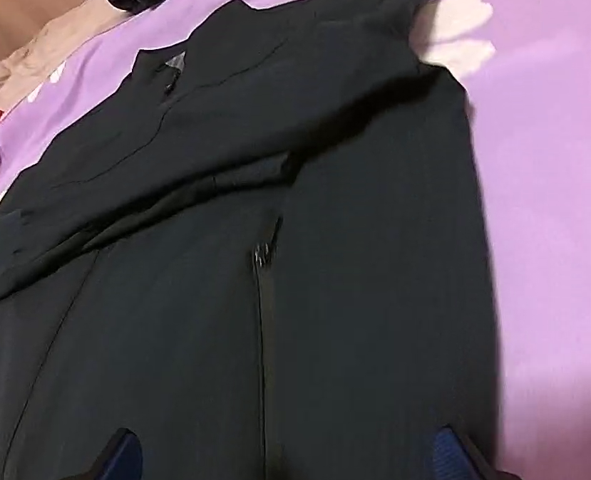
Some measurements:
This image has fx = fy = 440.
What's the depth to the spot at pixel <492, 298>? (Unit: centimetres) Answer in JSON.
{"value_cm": 15.6}

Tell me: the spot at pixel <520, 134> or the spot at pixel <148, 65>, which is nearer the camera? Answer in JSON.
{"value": "spot at pixel <520, 134>"}

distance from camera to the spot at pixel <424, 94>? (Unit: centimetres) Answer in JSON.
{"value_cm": 23.4}

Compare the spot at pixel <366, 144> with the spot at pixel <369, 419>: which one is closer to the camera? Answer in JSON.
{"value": "spot at pixel <369, 419>"}

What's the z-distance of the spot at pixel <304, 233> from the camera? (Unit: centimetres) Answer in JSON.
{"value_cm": 21.6}

